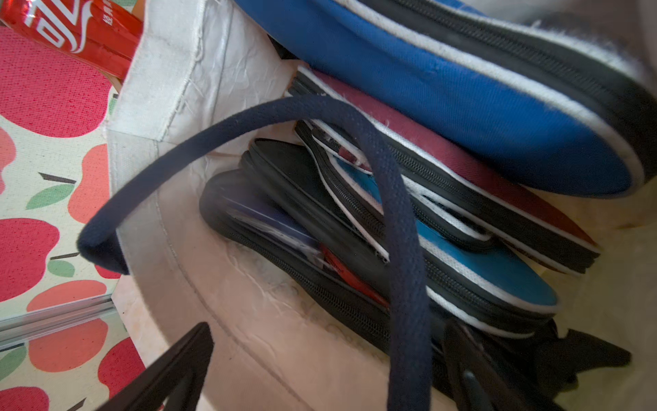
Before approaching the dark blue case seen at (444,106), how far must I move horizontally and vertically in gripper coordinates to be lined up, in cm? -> right 5.7; up 7.7
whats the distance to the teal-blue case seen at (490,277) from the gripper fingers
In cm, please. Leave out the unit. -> 9.2
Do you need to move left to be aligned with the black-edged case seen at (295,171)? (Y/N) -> Y.
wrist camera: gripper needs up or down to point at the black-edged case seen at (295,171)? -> up
